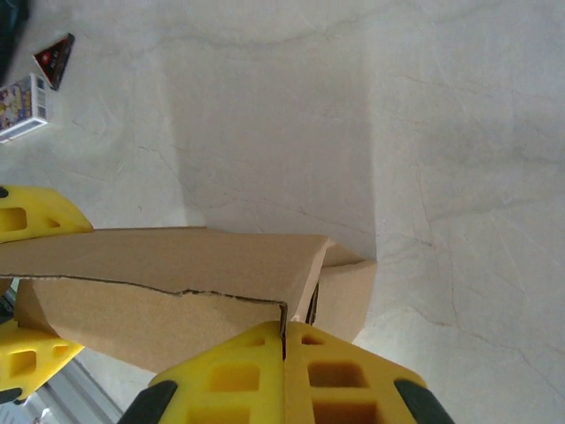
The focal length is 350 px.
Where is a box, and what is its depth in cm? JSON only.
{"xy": [22, 97], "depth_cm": 41.1}
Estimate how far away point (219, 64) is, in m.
0.33
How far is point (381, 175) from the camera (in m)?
0.26
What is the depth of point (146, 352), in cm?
13.9
